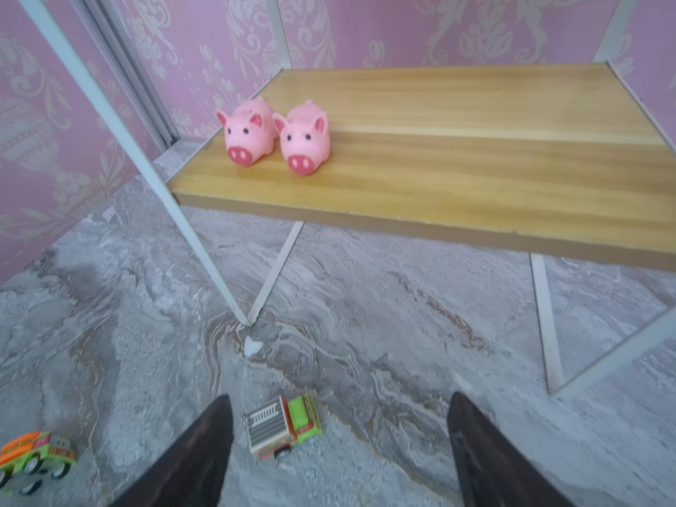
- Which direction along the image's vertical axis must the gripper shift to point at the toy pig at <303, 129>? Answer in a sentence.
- That's a move up.
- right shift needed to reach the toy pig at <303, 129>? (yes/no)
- no
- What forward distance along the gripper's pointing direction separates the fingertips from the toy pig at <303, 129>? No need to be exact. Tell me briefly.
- Approx. 11 cm.
